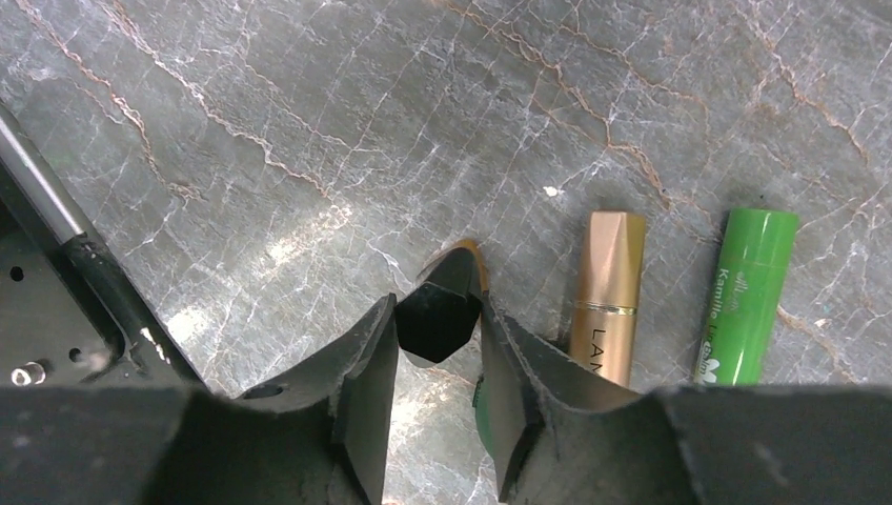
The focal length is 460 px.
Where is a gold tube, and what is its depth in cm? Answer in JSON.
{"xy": [611, 289], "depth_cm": 14.8}
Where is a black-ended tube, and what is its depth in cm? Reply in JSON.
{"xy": [443, 305], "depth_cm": 13.3}
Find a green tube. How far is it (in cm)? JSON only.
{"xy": [749, 295], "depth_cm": 14.5}
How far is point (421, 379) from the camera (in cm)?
17.8
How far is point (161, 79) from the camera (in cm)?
17.6
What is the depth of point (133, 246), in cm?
18.6
